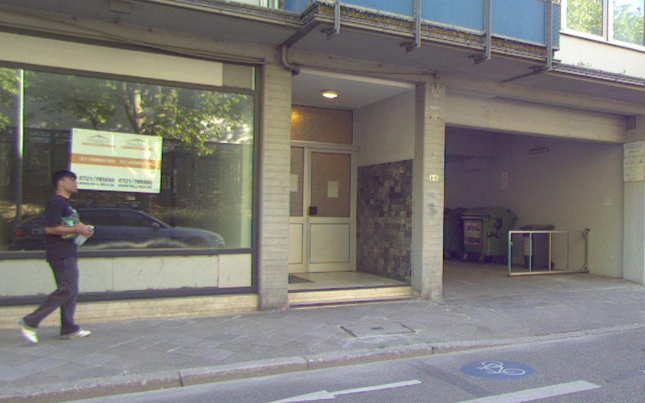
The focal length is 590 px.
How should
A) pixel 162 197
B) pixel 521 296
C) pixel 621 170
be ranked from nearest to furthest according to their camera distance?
pixel 521 296, pixel 621 170, pixel 162 197

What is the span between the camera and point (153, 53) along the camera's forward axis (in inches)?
316

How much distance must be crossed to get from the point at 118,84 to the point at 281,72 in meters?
2.13

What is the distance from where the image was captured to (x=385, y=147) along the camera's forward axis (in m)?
10.4

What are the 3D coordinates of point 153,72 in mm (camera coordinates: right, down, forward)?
(-2110, -1577, 8015)

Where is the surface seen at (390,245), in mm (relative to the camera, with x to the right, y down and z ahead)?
(1186, 737, 10214)

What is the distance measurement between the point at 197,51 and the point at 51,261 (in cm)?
310

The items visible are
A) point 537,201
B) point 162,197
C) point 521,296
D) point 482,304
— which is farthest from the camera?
point 162,197

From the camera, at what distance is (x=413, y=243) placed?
31.1 feet

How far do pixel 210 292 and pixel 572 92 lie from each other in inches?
285

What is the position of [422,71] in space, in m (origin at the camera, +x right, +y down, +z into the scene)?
(1.60, -2.00, 9.32)

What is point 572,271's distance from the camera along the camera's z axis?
39.8 ft

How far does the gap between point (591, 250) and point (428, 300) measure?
5793 millimetres

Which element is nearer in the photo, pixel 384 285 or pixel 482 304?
pixel 482 304

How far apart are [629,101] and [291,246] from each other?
719 centimetres

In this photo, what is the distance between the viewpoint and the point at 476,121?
33.9 feet

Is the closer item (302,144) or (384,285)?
(384,285)

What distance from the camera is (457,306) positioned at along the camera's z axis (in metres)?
8.63

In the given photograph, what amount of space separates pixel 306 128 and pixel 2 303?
5.59 meters

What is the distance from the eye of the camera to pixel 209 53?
815 cm

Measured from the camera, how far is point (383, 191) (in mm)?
10570

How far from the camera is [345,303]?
8.62 meters

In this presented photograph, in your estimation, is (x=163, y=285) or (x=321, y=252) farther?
(x=321, y=252)
